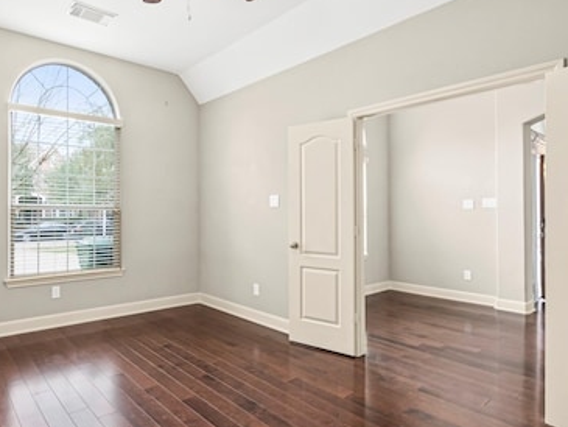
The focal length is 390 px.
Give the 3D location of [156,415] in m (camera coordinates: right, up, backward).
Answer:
(-0.82, -1.27, -2.34)

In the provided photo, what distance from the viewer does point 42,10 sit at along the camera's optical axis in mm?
3155

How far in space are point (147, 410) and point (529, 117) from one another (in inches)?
213

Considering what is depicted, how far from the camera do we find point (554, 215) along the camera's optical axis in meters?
2.61

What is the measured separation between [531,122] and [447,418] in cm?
421

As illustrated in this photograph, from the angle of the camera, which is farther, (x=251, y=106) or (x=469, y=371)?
(x=251, y=106)

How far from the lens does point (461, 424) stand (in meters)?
2.59

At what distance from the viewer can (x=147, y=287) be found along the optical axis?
15.4 ft

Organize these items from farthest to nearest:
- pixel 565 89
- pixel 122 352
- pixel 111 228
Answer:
pixel 111 228, pixel 122 352, pixel 565 89

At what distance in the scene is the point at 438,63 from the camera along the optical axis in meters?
3.14

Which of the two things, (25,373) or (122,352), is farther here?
(122,352)

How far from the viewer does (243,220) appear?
4698mm

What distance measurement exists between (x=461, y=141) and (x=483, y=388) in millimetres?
3902

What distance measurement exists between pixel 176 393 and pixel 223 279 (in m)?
2.33

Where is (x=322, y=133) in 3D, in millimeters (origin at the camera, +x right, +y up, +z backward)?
(307, 748, -3730)

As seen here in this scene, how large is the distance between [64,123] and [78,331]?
2.29 meters

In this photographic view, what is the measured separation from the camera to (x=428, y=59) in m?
3.18

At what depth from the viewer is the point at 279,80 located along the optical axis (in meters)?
4.26

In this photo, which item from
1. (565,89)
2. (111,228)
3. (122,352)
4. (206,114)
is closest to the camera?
(565,89)

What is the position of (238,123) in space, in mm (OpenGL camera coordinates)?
(-605, 1104, -4724)

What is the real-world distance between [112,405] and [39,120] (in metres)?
3.04

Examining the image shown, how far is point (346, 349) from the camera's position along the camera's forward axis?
3.59 meters
